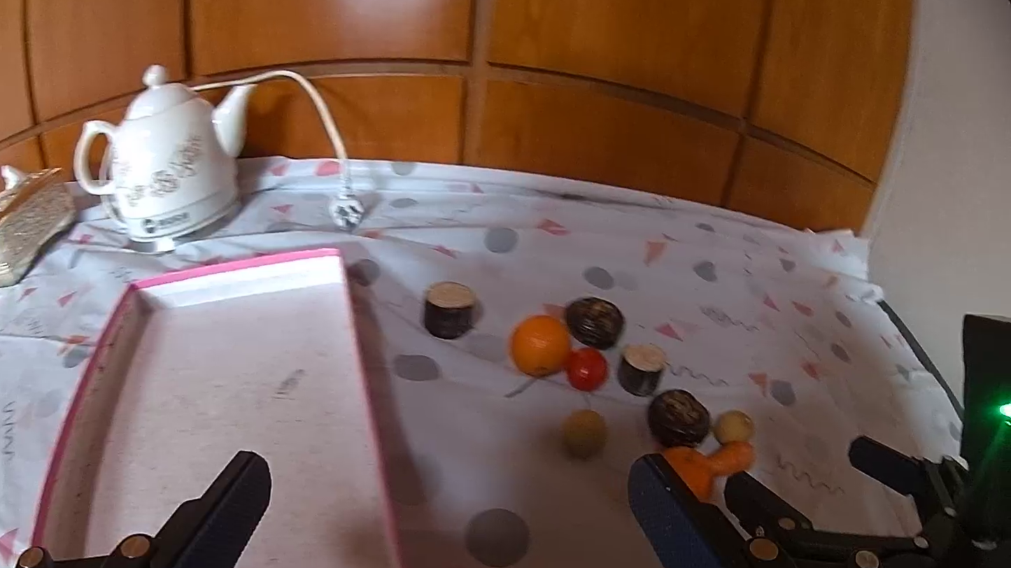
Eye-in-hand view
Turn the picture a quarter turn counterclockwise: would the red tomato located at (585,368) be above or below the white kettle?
above
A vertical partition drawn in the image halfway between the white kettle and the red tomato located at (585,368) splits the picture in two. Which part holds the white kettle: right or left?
left
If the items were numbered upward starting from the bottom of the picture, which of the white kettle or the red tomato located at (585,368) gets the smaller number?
the red tomato
